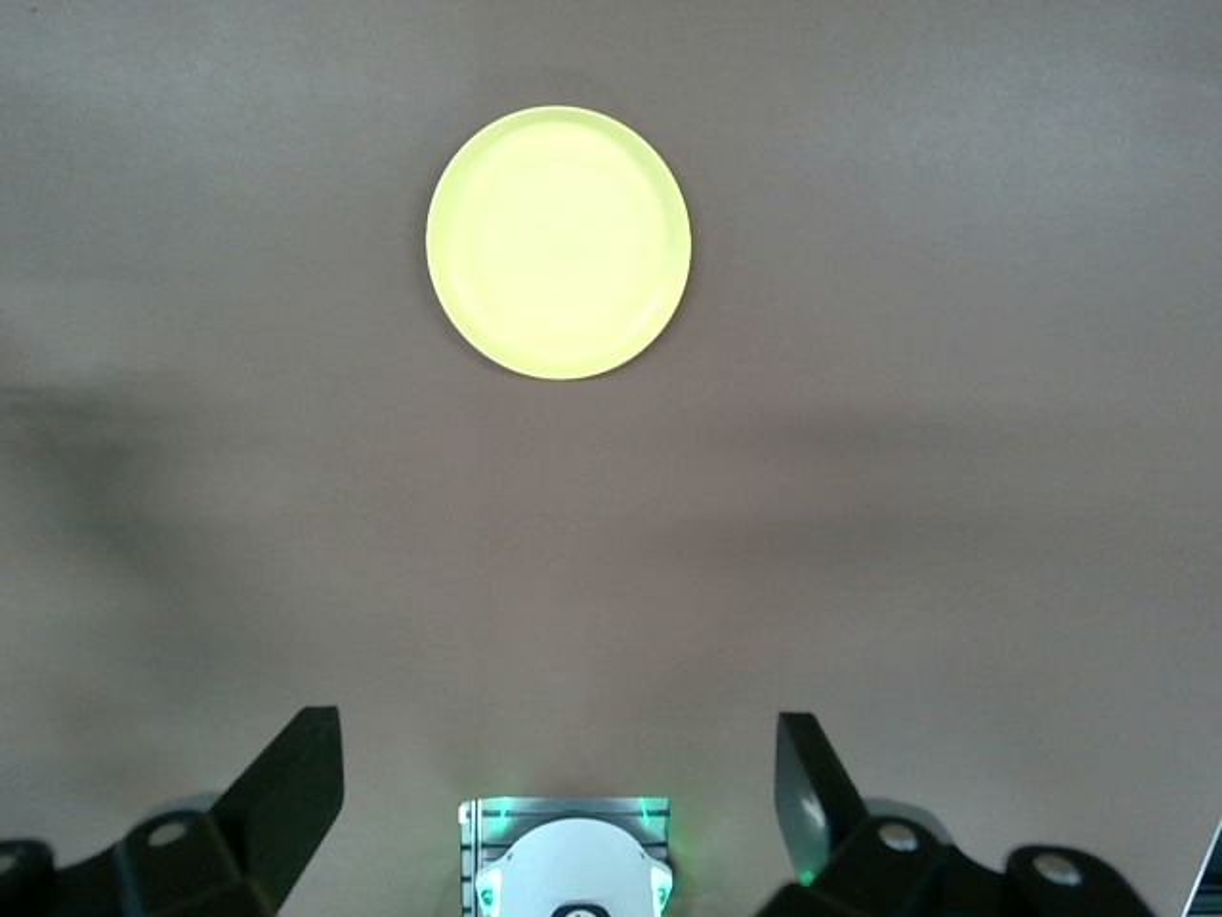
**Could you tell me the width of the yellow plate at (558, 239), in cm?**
Just about 18.4 centimeters.

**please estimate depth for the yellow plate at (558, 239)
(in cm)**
It's roughly 52.6 centimeters from the lens.

